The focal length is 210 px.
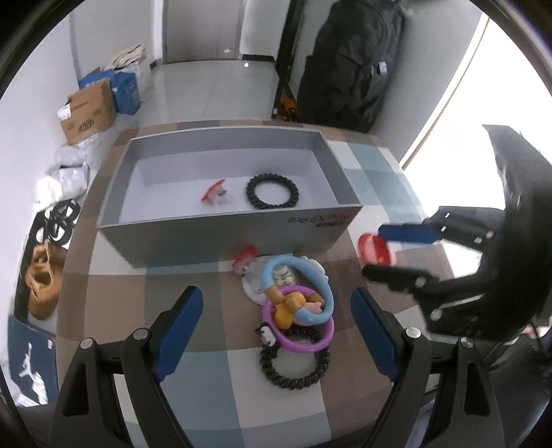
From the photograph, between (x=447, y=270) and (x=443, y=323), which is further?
(x=447, y=270)

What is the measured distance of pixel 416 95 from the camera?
0.30m

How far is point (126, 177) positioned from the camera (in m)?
0.14

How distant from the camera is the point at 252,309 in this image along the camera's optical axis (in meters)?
0.15

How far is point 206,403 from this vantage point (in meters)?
0.11

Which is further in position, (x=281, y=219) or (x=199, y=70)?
(x=199, y=70)

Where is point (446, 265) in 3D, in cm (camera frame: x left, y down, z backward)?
(-21.8, 3.8, -20.4)

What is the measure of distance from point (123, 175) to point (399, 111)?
1.706 ft

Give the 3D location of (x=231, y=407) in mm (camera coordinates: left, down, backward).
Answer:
(31, 121, -110)

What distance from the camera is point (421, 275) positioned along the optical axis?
0.12m

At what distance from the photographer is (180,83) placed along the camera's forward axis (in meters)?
1.21

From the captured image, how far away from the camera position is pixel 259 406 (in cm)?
11.3

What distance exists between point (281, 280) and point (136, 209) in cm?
14.3

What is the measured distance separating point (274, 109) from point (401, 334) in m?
1.12

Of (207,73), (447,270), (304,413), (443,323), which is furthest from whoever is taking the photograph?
(207,73)

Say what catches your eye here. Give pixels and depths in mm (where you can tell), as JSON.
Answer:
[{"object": "grey box", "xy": [220, 237], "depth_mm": 136}, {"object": "purple ring", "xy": [304, 340]}, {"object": "blue ring", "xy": [310, 275]}, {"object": "checked tablecloth", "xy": [114, 310], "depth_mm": 127}, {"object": "black coil bracelet", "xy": [272, 191]}]

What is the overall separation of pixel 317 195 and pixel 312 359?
14.9cm

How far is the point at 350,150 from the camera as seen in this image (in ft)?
0.93
